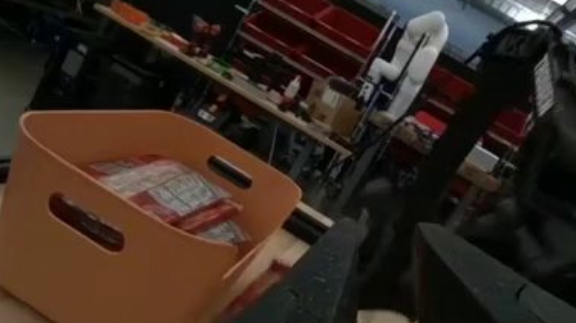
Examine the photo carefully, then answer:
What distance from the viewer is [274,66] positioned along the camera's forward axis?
3.371 metres

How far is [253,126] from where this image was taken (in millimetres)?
3391

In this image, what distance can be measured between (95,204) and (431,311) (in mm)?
295

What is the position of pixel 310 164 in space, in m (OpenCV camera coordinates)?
(0.162, 0.021, 3.417)

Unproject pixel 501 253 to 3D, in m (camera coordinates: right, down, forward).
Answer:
(0.165, 0.071, 0.366)

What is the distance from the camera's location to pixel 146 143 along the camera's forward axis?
54.0cm

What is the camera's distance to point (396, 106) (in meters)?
2.421

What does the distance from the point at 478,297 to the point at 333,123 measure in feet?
8.967

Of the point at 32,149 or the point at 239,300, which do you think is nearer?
the point at 32,149

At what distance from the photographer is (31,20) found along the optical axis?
3863 mm

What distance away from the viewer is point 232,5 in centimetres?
431.5

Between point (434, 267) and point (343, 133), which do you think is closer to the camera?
point (434, 267)

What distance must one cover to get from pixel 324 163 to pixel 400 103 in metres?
1.074

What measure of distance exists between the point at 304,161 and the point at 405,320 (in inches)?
106.93

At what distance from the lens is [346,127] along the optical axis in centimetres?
277.2

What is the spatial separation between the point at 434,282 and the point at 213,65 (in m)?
3.228

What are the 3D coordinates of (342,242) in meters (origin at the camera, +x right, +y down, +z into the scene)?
(0.010, 0.015, 0.091)

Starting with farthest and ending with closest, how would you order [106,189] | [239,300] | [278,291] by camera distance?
[239,300] > [106,189] > [278,291]

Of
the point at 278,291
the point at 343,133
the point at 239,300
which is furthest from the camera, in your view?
the point at 343,133

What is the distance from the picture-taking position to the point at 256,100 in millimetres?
2883

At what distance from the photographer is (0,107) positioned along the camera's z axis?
289.1 centimetres

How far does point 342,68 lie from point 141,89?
1.481m

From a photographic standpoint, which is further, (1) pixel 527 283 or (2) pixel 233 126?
(2) pixel 233 126
